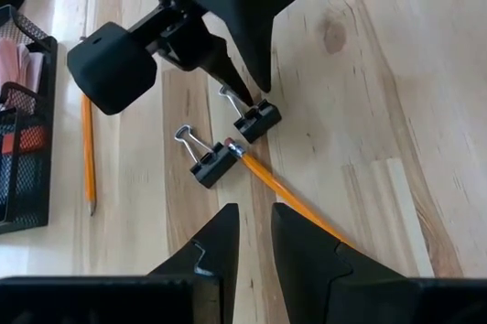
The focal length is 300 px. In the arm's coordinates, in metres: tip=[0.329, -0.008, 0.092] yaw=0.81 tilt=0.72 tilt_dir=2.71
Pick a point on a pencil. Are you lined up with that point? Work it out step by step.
Pencil: pixel (291, 196)
Spot straight below the gripper: (290, 240)
Offset right in the image ≈ 0.003 m
Offset up in the image ≈ 0.030 m
Image right, in the arm's axes = (cos(yaw), sin(yaw)) = (cos(0.81), sin(0.81)) = (0.689, 0.724)
Image up, in the arm's axes = (-sin(yaw), cos(yaw)) = (-0.724, 0.689)
Move = offset right · image right + offset up · image up = 0.003 · (0.689, 0.724) + 0.030 · (-0.724, 0.689) = (-0.020, 0.023) m
Goal = tip + move = (0.329, -0.008) + (-0.020, 0.023) = (0.309, 0.015) m
Length of the move = √((-0.020)² + 0.023²) = 0.030 m
Lined up (within 0.02 m)? 0.030 ≥ 0.02, so no
